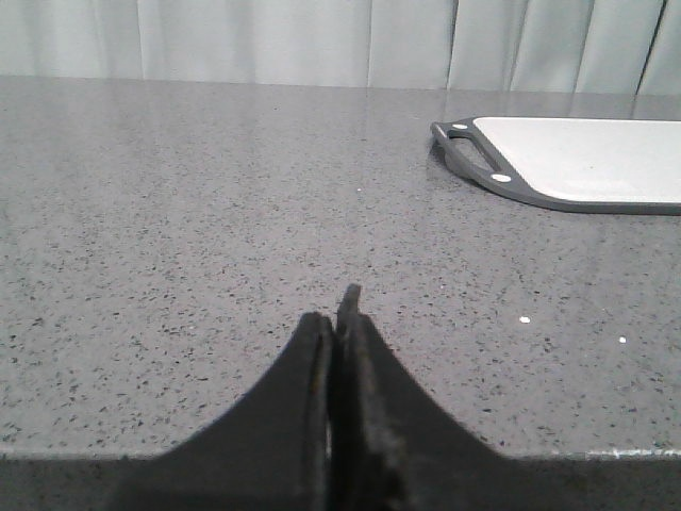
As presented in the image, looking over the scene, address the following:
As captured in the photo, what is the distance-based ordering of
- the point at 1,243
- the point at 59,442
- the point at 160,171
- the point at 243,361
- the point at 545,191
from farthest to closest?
the point at 160,171
the point at 545,191
the point at 1,243
the point at 243,361
the point at 59,442

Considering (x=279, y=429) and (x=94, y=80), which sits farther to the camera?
(x=94, y=80)

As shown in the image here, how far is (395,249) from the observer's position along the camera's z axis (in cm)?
31.5

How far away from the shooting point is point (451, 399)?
0.673ft

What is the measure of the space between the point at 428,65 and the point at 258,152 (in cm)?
37.3

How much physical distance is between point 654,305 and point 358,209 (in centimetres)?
18.5

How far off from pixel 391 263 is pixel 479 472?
238 millimetres

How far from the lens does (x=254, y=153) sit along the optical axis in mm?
468

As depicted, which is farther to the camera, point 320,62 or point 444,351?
point 320,62

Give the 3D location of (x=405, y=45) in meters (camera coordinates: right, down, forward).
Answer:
(0.090, -0.259, 0.728)

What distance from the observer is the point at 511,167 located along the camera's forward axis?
0.44 m

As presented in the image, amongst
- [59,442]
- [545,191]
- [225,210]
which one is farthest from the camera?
[545,191]

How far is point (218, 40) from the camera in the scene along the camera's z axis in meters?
0.72

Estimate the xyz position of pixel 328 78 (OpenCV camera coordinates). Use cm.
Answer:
(-1.9, -22.0, 74.8)

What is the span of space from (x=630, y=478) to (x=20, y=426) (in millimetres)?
218

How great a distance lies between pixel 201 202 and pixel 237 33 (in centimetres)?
43.4

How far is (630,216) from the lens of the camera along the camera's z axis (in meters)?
0.37

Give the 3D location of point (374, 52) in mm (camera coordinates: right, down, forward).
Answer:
(46, -250, 731)

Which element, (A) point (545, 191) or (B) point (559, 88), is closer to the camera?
(A) point (545, 191)

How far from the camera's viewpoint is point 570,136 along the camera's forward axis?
0.53 m

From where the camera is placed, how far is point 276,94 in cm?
68.9

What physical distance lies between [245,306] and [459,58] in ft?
1.95

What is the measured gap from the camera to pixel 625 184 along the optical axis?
406 mm
